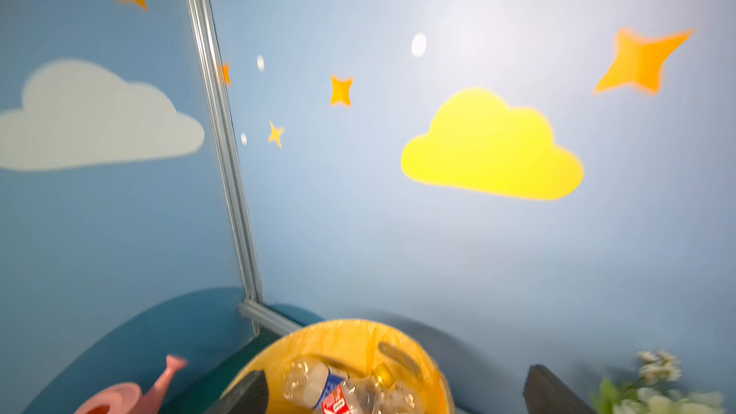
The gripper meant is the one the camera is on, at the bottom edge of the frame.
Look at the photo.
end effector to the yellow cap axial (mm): 210
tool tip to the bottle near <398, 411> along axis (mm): 154
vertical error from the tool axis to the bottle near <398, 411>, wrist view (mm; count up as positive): -274
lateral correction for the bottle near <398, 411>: right
